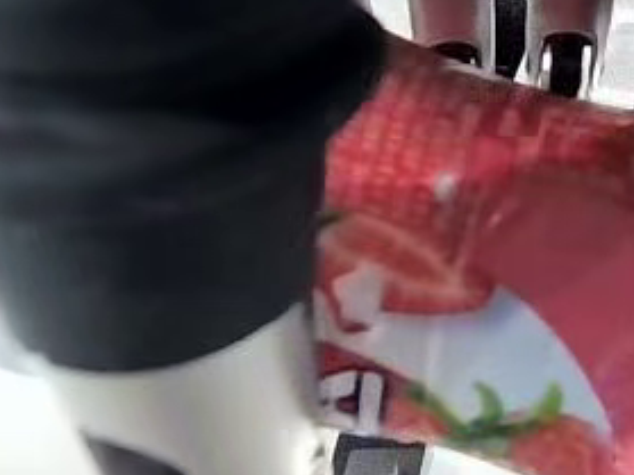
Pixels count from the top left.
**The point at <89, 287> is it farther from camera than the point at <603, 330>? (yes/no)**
No

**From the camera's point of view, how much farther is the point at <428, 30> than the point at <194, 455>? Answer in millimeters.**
60 mm

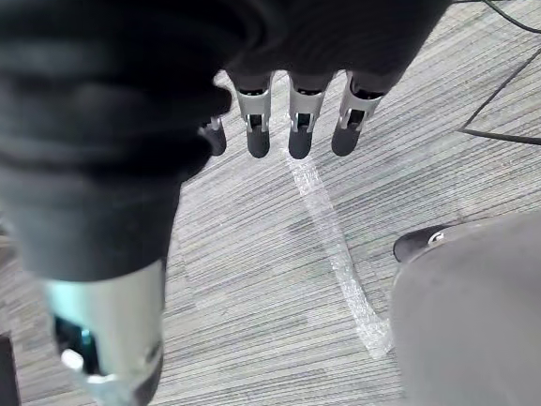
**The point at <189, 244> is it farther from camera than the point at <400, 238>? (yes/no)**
Yes

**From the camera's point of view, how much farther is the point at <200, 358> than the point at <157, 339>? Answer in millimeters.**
655 mm

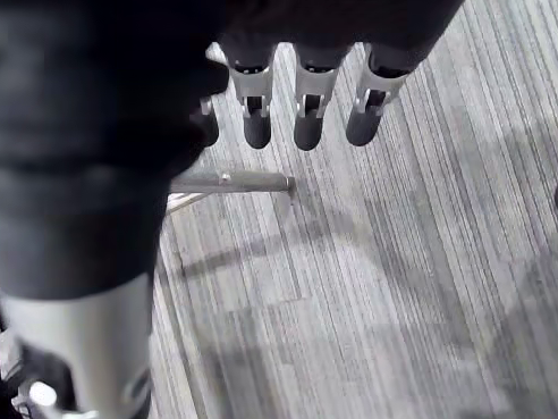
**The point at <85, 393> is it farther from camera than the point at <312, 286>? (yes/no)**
No

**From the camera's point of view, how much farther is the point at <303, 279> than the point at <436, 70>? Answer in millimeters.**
124 mm

